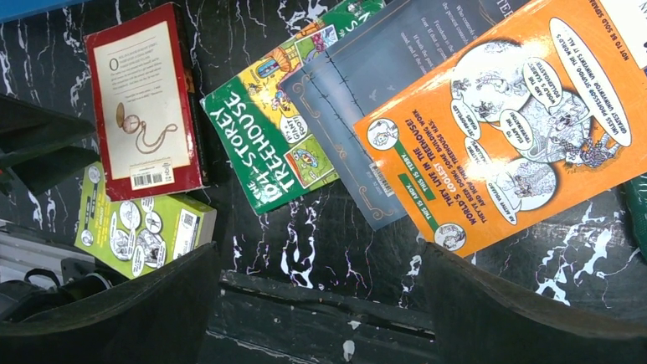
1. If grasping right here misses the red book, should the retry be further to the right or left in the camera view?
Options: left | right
left
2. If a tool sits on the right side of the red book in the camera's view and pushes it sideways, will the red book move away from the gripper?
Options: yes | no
yes
